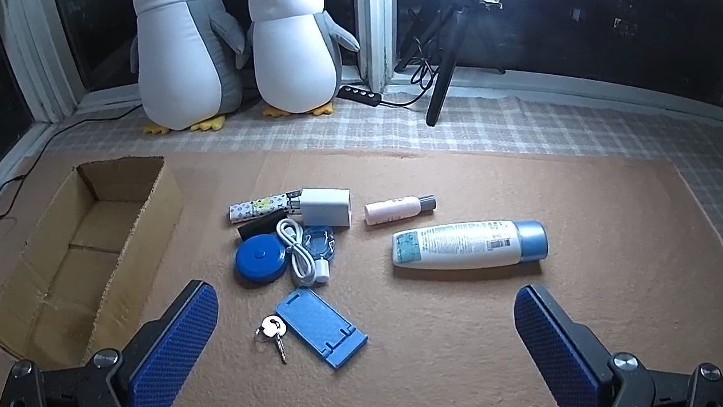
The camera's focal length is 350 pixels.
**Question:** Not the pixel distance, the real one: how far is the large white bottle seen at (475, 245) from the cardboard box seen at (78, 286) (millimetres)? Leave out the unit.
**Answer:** 421

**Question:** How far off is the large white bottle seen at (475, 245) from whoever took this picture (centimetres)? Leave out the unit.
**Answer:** 29.7

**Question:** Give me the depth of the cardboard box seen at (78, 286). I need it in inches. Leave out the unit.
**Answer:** 11.2

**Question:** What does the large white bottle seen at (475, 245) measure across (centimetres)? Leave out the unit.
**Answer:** 4.2

